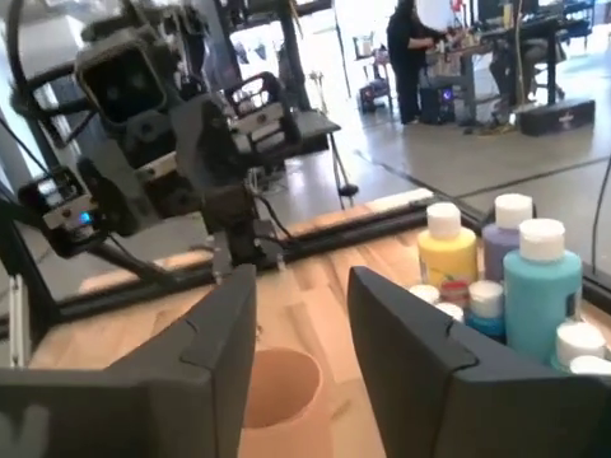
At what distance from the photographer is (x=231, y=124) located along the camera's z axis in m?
0.271

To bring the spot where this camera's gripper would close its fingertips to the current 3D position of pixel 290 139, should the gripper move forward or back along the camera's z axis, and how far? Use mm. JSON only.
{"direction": "forward", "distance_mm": 181}

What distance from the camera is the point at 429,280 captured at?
38.9 cm

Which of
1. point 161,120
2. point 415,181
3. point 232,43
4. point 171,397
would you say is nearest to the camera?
point 171,397

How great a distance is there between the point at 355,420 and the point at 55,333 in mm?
532

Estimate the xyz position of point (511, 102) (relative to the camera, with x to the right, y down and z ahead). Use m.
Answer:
(2.055, -1.276, 4.329)

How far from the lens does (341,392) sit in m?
0.424

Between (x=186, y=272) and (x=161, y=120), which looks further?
(x=186, y=272)

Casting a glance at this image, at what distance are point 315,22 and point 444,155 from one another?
7.056 feet

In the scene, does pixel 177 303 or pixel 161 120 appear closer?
pixel 161 120

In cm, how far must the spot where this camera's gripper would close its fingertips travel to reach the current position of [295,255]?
60.9

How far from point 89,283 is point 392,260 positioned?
0.580 metres

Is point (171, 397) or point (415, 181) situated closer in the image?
point (171, 397)

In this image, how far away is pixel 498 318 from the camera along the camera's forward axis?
361 millimetres

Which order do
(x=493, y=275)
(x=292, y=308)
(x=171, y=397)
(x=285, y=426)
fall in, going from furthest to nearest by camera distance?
(x=292, y=308) → (x=493, y=275) → (x=285, y=426) → (x=171, y=397)

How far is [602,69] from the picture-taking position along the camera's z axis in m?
4.757

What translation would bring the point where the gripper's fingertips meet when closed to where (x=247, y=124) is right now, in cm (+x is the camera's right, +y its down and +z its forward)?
(-4.0, -8.9, 16.4)

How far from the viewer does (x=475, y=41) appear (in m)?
4.283

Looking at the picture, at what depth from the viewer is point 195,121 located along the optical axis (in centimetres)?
24.9

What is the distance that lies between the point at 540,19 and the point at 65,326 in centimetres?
468.1

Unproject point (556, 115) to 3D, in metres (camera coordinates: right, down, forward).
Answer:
(2.256, -1.029, 3.913)

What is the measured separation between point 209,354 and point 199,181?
0.623 ft

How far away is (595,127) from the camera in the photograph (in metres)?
3.856

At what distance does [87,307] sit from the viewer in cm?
68.2

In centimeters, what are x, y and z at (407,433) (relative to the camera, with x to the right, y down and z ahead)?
(1.8, 3.6, 7.4)

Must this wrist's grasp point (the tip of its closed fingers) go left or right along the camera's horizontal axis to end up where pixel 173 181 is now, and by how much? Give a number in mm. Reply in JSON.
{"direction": "left", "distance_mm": 89}

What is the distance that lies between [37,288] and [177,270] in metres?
0.230
